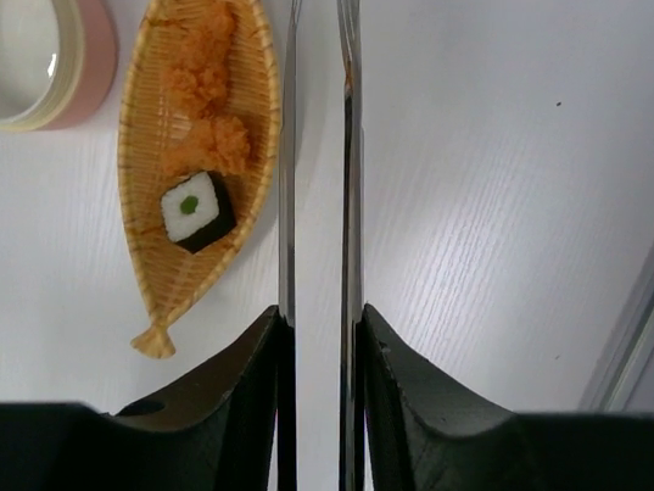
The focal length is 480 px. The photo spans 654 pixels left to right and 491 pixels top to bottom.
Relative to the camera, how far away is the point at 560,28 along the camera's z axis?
0.280 m

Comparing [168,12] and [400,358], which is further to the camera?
[168,12]

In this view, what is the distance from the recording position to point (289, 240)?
340 mm

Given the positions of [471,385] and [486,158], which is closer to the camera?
[486,158]

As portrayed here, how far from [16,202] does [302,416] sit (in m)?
0.280

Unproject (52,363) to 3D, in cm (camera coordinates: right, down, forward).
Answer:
(-23.2, 10.0, 40.2)

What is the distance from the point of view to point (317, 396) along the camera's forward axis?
1.192 feet

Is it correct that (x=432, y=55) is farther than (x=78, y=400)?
No

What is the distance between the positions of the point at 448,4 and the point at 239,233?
192 millimetres

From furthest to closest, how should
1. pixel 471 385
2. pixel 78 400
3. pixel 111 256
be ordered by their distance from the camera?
pixel 78 400 → pixel 111 256 → pixel 471 385

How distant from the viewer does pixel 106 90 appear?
0.333 m

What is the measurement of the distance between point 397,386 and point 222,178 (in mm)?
269

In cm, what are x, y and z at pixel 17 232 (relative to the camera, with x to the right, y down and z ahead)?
(-24.7, -1.1, 37.9)

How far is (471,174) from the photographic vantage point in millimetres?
308

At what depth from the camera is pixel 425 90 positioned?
0.302m

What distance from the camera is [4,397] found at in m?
0.420

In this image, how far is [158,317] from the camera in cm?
31.7

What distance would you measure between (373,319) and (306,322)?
22.5cm

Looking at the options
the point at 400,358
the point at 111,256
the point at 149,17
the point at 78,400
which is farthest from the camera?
the point at 78,400

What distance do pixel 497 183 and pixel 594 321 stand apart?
0.373 ft

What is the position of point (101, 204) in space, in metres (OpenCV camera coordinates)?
(-0.170, -0.031, 0.360)

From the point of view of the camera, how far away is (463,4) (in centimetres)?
28.7

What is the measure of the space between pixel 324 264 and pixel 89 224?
185mm
